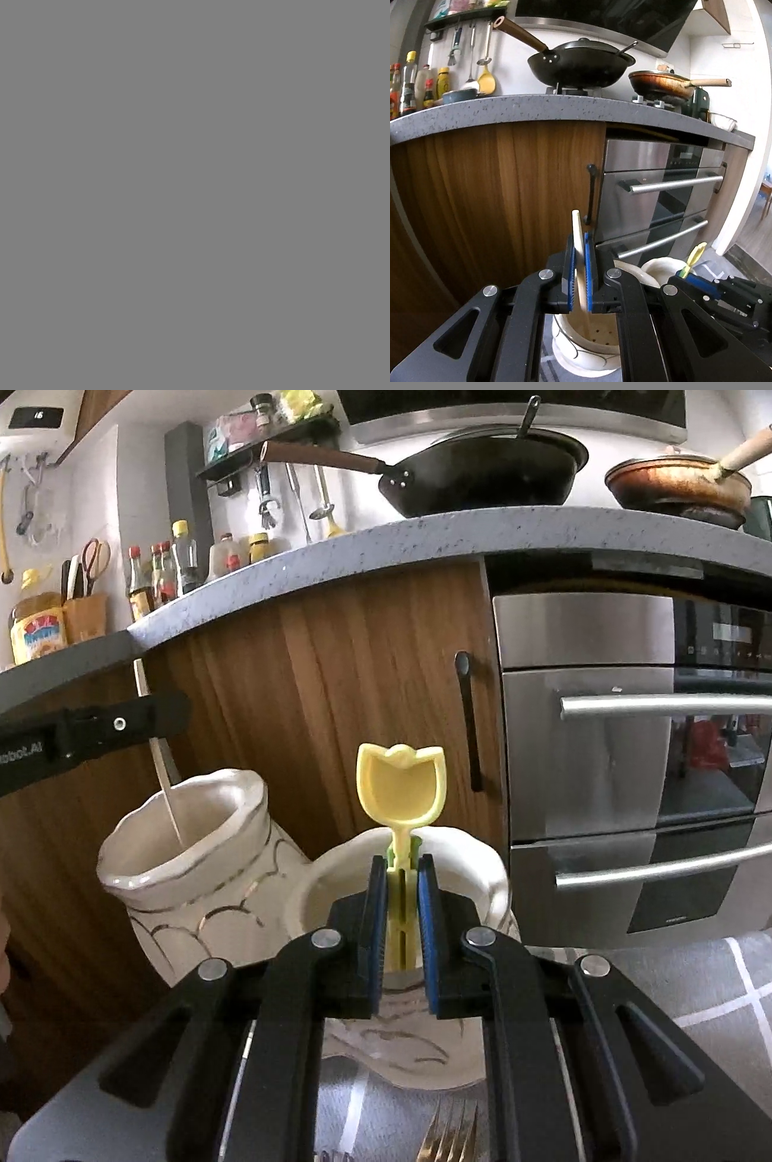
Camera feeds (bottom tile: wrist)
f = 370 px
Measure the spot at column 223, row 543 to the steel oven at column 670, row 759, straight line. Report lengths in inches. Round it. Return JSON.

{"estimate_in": 42}

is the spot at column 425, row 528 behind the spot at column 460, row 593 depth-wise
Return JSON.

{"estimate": false}

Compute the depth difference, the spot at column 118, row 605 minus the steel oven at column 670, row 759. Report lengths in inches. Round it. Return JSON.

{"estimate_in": 13}

